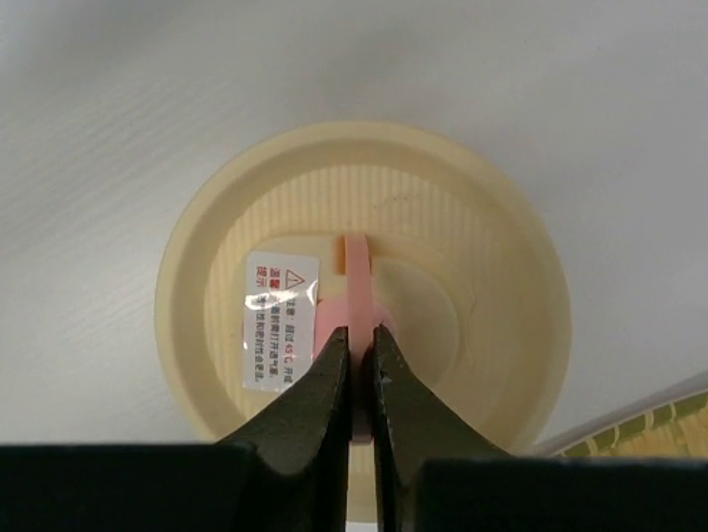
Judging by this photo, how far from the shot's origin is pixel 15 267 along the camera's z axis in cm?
29.9

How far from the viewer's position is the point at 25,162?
0.973 ft

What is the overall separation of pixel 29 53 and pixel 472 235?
26.5 centimetres

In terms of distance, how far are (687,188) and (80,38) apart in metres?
0.33

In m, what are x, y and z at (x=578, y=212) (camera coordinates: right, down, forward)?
(0.119, -0.028, 0.293)

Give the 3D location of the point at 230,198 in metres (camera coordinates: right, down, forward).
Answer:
(-0.034, -0.019, 0.157)

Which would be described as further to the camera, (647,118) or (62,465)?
(647,118)

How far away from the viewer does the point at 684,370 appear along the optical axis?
295 millimetres

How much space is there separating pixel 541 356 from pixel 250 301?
82mm

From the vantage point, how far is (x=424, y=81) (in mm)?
292

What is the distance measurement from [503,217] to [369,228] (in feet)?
0.12

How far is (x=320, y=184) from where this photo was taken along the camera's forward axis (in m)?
0.16

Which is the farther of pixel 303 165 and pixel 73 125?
pixel 73 125

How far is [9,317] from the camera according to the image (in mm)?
300

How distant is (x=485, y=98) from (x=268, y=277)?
0.611 ft

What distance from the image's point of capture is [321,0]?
291 millimetres

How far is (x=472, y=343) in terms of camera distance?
0.16 metres

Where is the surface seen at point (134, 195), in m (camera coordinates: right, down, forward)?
(-0.115, -0.037, 0.297)

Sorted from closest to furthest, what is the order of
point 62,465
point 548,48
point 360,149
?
1. point 62,465
2. point 360,149
3. point 548,48

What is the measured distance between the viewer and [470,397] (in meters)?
0.16

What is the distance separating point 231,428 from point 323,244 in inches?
2.37

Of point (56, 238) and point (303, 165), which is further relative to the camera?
point (56, 238)

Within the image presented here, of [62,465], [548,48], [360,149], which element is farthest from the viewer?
[548,48]
